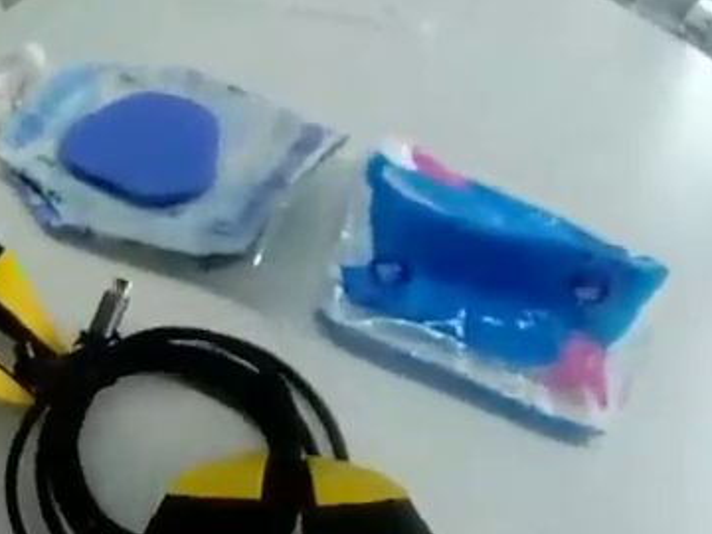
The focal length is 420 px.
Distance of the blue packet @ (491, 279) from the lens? 16.5 centimeters
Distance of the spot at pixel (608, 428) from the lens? 14.5 centimeters
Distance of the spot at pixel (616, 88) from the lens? 34.0 centimeters
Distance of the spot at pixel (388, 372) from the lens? 15.6 centimeters
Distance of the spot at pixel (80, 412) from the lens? 12.2 centimeters
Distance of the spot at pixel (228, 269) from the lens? 17.6 centimeters
